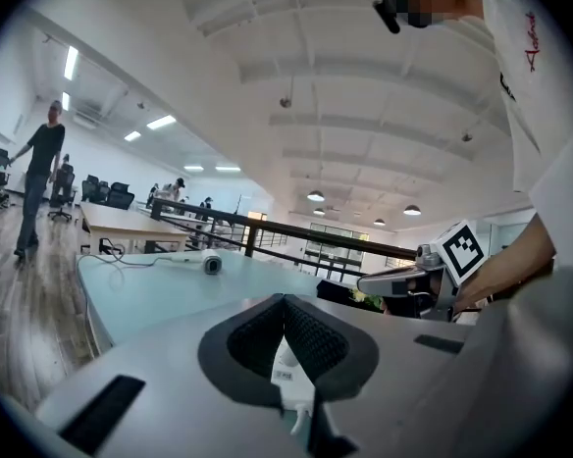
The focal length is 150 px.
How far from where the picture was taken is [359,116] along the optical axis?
2.711m

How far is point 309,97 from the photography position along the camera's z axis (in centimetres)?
248.3

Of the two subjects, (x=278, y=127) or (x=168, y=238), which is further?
(x=278, y=127)

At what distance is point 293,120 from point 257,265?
379.5cm

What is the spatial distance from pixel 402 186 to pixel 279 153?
498.9 cm

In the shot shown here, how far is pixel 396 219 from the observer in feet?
20.310

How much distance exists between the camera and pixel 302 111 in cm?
296.5

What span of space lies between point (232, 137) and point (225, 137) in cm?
20.3

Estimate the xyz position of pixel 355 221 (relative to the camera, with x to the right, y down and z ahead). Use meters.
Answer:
(3.290, -0.355, 6.700)

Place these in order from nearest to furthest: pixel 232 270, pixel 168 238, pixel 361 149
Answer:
pixel 232 270
pixel 168 238
pixel 361 149

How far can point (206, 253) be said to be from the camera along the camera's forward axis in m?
0.519

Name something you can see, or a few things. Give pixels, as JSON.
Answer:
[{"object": "strip", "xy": [286, 366]}]

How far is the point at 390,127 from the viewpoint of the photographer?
2.684 m

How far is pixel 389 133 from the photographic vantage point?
2725mm

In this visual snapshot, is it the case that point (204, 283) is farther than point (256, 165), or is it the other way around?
point (256, 165)

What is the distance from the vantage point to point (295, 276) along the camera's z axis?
0.750 metres

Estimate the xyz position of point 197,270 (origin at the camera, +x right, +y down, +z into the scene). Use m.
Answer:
(-0.321, 0.153, 0.482)

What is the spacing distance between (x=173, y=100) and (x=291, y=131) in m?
3.294
